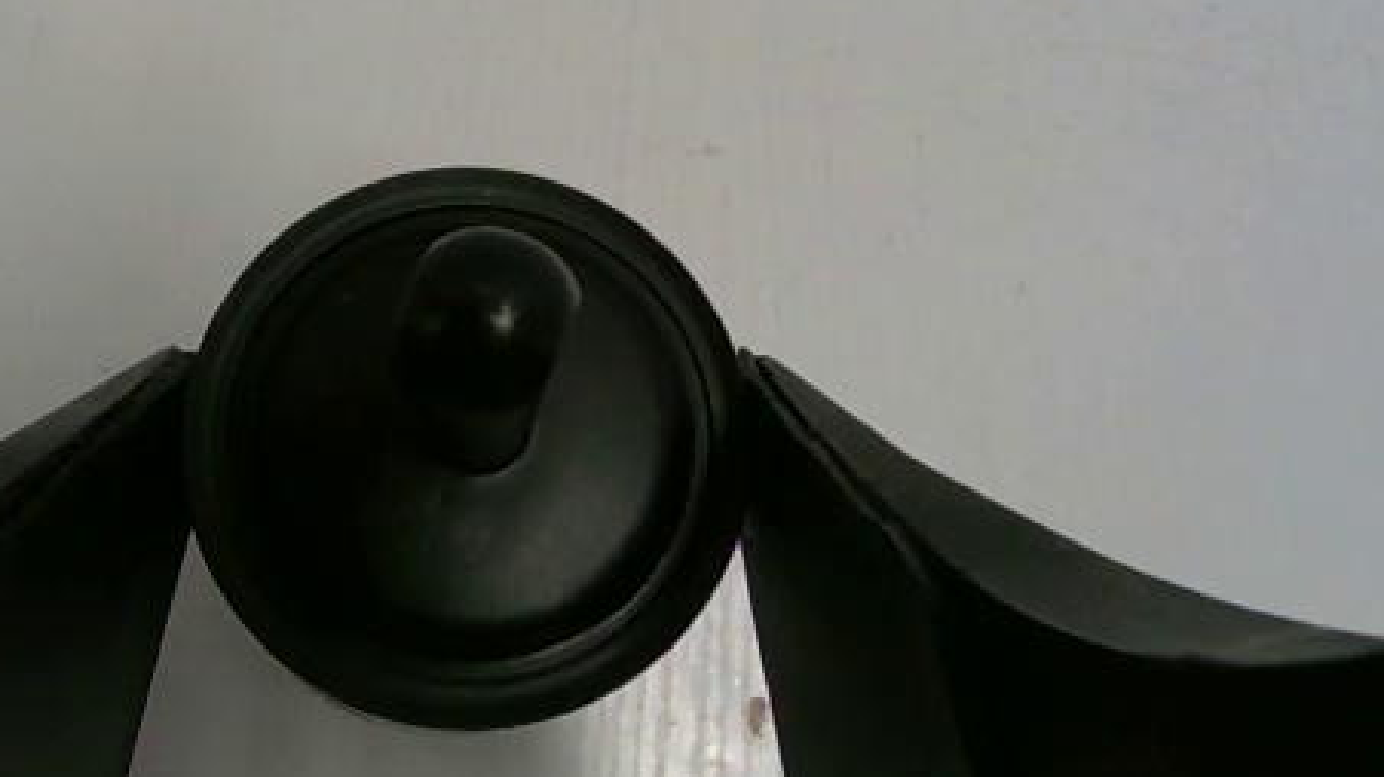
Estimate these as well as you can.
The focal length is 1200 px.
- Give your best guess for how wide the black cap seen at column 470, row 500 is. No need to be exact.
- approximately 6 centimeters
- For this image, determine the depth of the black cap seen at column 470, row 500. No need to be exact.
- approximately 12 centimeters
